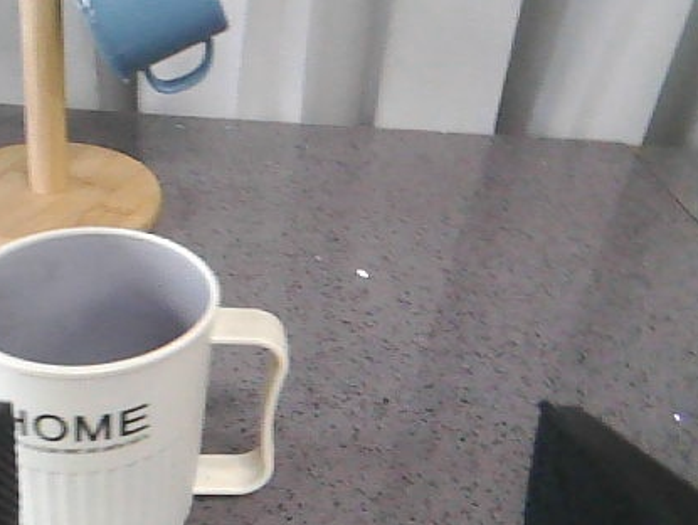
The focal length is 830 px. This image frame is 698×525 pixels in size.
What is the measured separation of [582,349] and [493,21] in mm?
277

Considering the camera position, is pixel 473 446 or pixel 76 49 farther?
pixel 76 49

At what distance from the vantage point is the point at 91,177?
49.9cm

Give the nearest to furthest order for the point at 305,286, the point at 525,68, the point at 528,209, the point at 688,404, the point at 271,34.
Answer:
the point at 688,404 < the point at 305,286 < the point at 528,209 < the point at 271,34 < the point at 525,68

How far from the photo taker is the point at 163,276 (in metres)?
0.295

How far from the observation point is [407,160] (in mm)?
604

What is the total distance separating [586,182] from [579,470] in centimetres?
53.0

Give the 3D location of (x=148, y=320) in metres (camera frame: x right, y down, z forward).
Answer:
(-0.076, 0.022, 0.308)

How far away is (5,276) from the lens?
0.276 meters

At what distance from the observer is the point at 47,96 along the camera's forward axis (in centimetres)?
44.5

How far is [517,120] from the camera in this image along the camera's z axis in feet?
2.206

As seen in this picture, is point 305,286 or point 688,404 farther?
point 305,286

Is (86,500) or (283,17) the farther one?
(283,17)

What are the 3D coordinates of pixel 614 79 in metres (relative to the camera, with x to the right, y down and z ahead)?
(0.200, -0.138, 0.654)

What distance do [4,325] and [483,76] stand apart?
44.7cm

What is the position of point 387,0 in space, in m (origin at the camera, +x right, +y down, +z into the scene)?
(0.027, -0.189, 0.605)

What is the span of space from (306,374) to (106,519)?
0.469ft

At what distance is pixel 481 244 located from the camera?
514mm

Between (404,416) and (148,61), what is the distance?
231 mm

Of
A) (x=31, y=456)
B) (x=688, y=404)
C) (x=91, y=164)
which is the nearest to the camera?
(x=31, y=456)

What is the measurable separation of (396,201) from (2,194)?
246mm

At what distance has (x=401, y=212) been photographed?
1.759ft

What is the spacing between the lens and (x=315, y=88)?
63.5cm
